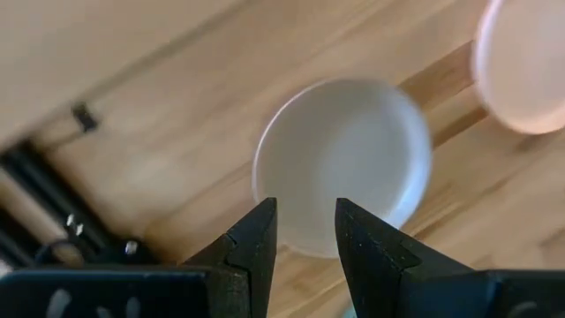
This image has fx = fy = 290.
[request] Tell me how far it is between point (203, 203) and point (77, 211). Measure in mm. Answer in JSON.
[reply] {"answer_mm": 105}
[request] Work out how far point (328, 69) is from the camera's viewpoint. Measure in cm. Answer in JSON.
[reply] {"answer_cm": 27.1}
